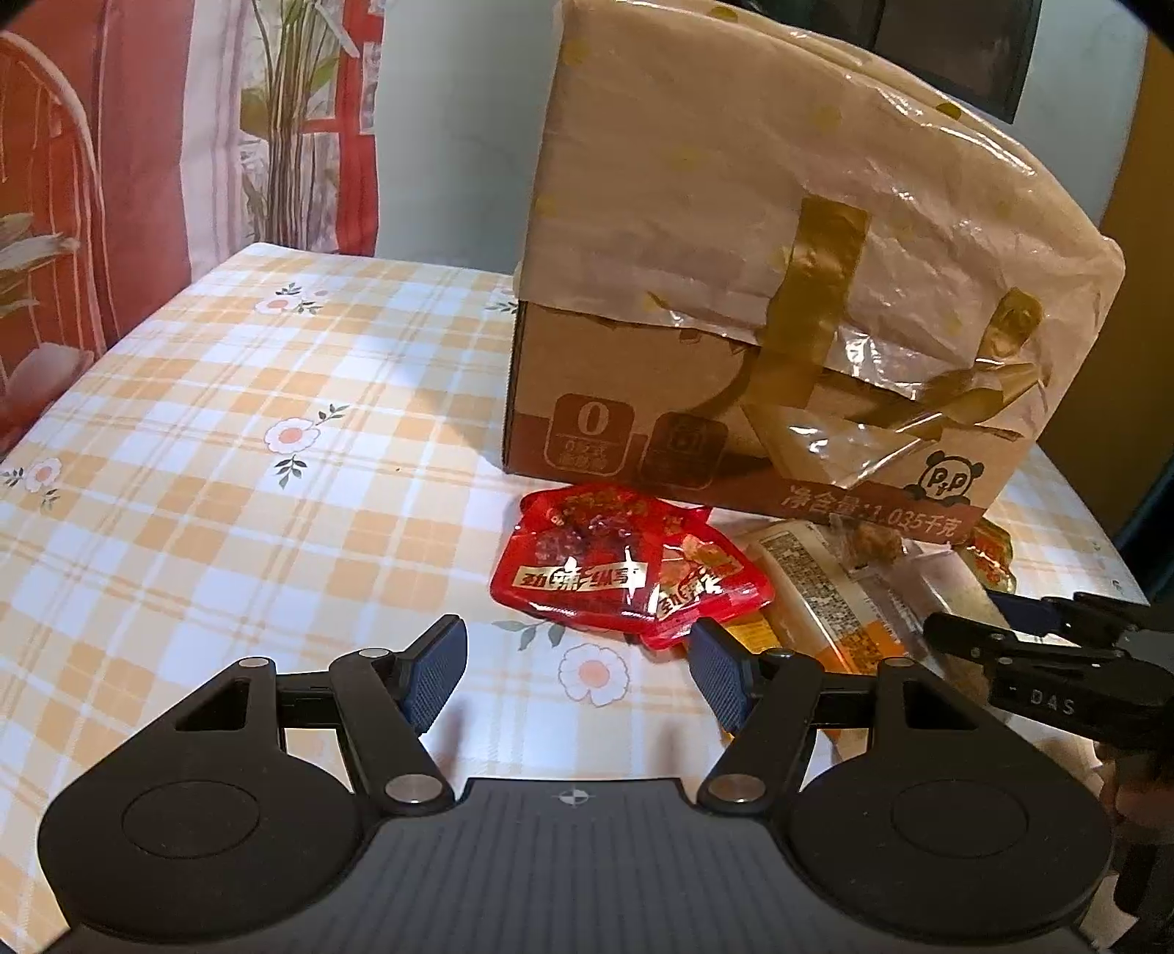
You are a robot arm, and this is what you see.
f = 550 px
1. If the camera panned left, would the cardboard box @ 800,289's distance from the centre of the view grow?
yes
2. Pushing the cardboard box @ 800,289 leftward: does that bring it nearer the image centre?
yes
